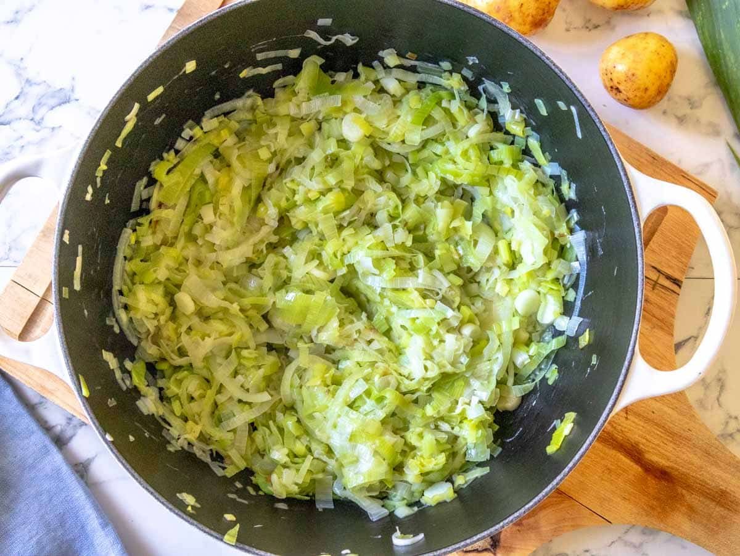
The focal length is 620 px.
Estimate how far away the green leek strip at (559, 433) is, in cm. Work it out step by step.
Endpoints: (570, 412), (550, 454)
Actual size: about 2.4 cm
Size in pixels = sqrt((570 - 550)^2 + (454 - 412)^2) = 47 px
Distance from the camera = focal length * actual size / size in pixels = 620 * 2.4 / 47 = 31.7 cm
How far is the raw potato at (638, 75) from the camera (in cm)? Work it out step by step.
Endpoints: (599, 70), (676, 70)
Actual size: about 4.5 cm
Size in pixels = 676 - 599 = 77 px
Distance from the camera = focal length * actual size / size in pixels = 620 * 4.5 / 77 = 36.2 cm
